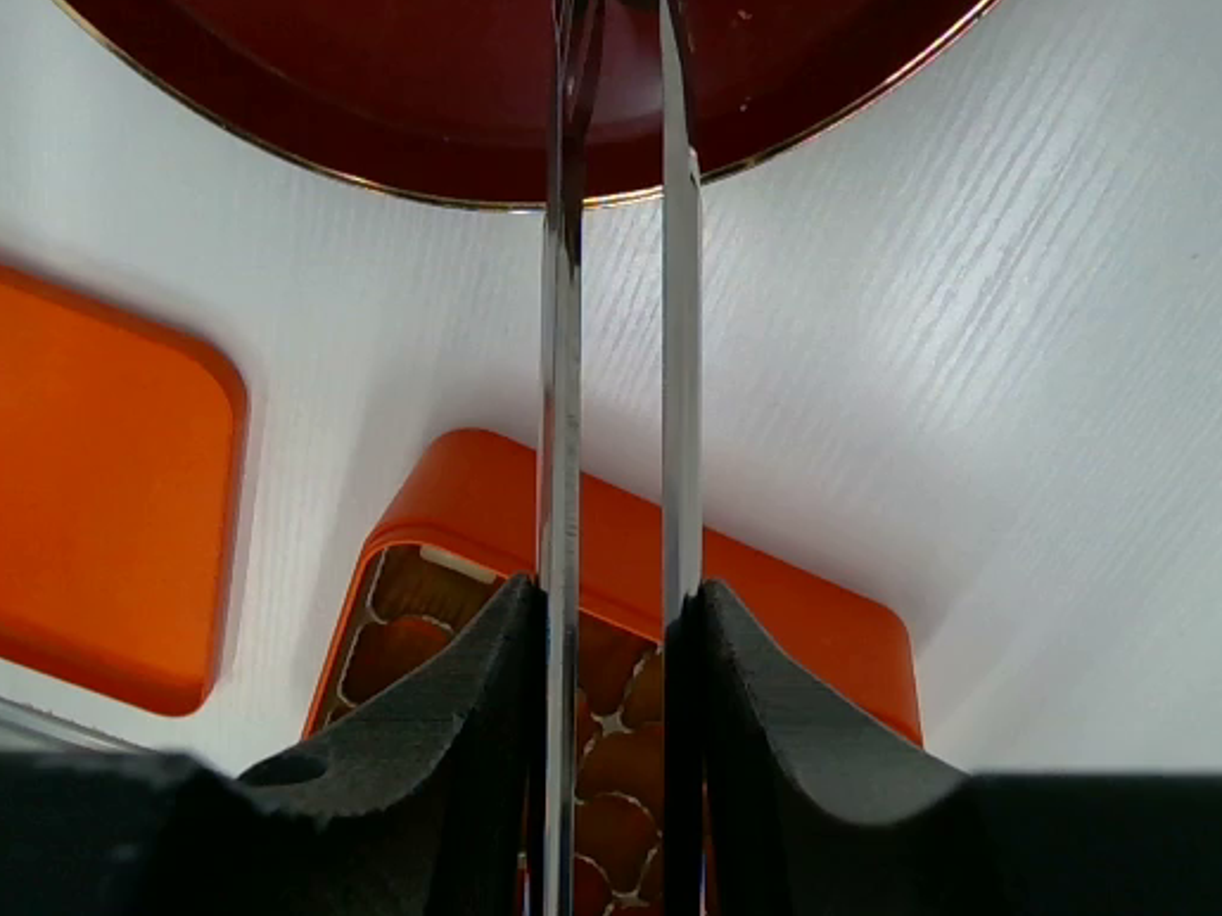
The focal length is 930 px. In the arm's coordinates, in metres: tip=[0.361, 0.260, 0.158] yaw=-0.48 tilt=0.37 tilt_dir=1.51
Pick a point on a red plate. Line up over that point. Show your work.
Red plate: pixel (371, 41)
Where the gripper would land: (702, 294)
Offset right in the picture: about -0.088 m
Offset up in the picture: about 0.066 m
Picture right, in the arm's axes = (cos(yaw), sin(yaw)) = (cos(-0.48), sin(-0.48)) = (0.887, -0.462)
Picture up, in the arm's axes = (-sin(yaw), cos(yaw)) = (0.462, 0.887)
Move = offset right * picture right + offset up * picture up = -0.088 * (0.887, -0.462) + 0.066 * (0.462, 0.887) = (-0.048, 0.099) m
Target = tip + move = (0.361, 0.260) + (-0.048, 0.099) = (0.313, 0.359) m
Length of the move = sqrt((-0.048)^2 + 0.099^2) = 0.110 m
Lined up already (within 0.02 m)? 0.110 >= 0.02, so no
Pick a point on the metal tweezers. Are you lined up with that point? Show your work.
Metal tweezers: pixel (561, 236)
Where the gripper would land: (702, 294)
Offset right in the picture: about -0.019 m
Offset up in the picture: about 0.042 m
Picture right, in the arm's axes = (cos(yaw), sin(yaw)) = (cos(-0.48), sin(-0.48)) = (0.887, -0.462)
Picture up, in the arm's axes = (-sin(yaw), cos(yaw)) = (0.462, 0.887)
Move = offset right * picture right + offset up * picture up = -0.019 * (0.887, -0.462) + 0.042 * (0.462, 0.887) = (0.003, 0.046) m
Target = tip + move = (0.361, 0.260) + (0.003, 0.046) = (0.364, 0.306) m
Length of the move = sqrt(0.003^2 + 0.046^2) = 0.046 m
Lined up (within 0.02 m)? 0.046 >= 0.02, so no
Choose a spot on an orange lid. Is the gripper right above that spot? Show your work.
Orange lid: pixel (58, 433)
Where the gripper would land: (702, 294)
Offset right in the picture: about -0.230 m
Offset up in the picture: about -0.067 m
Picture right, in the arm's axes = (cos(yaw), sin(yaw)) = (cos(-0.48), sin(-0.48)) = (0.887, -0.462)
Picture up, in the arm's axes = (-sin(yaw), cos(yaw)) = (0.462, 0.887)
Move = offset right * picture right + offset up * picture up = -0.230 * (0.887, -0.462) + (-0.067) * (0.462, 0.887) = (-0.235, 0.047) m
Target = tip + move = (0.361, 0.260) + (-0.235, 0.047) = (0.126, 0.307) m
Length of the move = sqrt((-0.235)^2 + 0.047^2) = 0.240 m
Lined up (within 0.02 m)? 0.240 >= 0.02, so no
